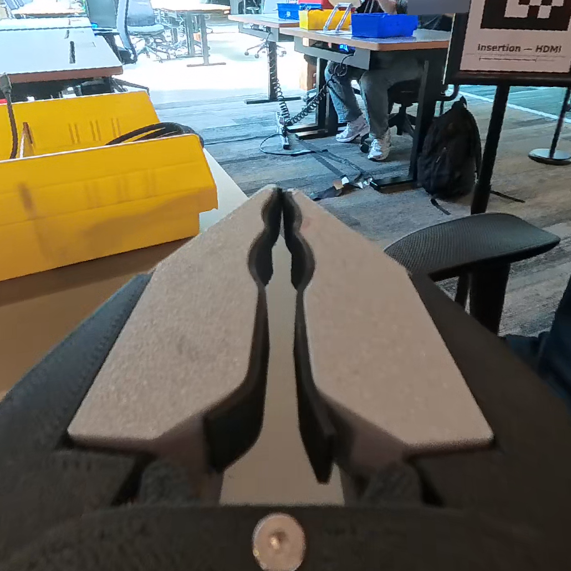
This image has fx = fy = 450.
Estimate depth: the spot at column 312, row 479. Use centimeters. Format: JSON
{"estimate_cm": 23.0}

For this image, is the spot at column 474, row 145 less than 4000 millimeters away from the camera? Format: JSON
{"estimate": true}

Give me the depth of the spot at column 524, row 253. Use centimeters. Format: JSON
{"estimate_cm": 53.3}

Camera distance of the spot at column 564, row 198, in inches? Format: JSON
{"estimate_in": 89.2}

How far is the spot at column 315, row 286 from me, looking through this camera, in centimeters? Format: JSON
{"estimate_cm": 9.4}

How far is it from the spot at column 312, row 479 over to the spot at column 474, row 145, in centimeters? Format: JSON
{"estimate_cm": 233.5}

